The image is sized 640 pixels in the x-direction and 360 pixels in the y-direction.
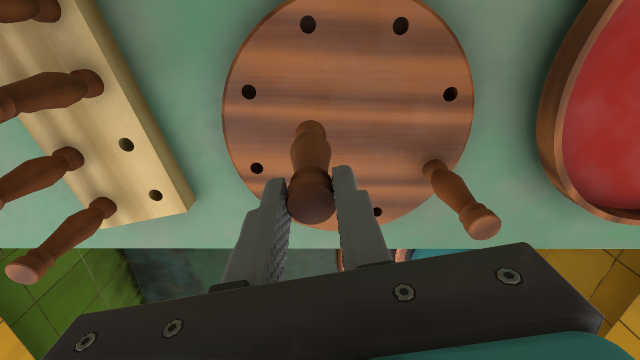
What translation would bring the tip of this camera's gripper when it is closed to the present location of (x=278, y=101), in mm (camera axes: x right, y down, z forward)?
(-37, -84, 127)

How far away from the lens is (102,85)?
27.0cm

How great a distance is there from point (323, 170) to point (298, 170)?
1.4cm

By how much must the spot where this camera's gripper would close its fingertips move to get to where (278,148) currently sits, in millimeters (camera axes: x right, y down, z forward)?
(-41, -39, 151)

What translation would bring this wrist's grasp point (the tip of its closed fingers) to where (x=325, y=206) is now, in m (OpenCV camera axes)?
(0.007, 0.009, -0.015)

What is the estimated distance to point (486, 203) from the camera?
0.377 meters

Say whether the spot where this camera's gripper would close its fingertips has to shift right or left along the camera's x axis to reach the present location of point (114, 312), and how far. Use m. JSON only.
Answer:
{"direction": "left", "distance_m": 0.046}

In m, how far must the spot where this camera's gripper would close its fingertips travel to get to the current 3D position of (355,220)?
0.056

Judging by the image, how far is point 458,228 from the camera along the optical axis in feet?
1.299

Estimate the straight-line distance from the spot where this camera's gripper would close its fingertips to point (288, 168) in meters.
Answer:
0.166

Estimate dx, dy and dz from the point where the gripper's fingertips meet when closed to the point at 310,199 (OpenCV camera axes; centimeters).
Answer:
(0.0, 0.5, -1.7)

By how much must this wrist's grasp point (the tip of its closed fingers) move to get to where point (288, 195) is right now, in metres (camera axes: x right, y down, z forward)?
(-0.011, 0.003, -0.019)

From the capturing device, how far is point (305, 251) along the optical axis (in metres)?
1.379

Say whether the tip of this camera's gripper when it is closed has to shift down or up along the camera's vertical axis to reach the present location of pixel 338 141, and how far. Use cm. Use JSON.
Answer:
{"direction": "up", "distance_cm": 4.6}

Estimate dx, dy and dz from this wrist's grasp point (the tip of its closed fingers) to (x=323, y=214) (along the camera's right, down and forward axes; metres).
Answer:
(0.006, 0.013, -0.013)

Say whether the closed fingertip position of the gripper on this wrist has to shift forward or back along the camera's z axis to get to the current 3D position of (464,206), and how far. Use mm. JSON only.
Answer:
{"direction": "forward", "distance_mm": 83}

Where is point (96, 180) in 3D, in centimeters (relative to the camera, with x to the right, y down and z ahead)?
(-26.1, 0.1, 32.1)

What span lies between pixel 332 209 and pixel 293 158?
5.5 centimetres

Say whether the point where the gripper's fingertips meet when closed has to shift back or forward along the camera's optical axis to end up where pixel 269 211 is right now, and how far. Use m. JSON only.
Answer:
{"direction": "back", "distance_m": 0.033}

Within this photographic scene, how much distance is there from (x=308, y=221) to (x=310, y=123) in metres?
0.103
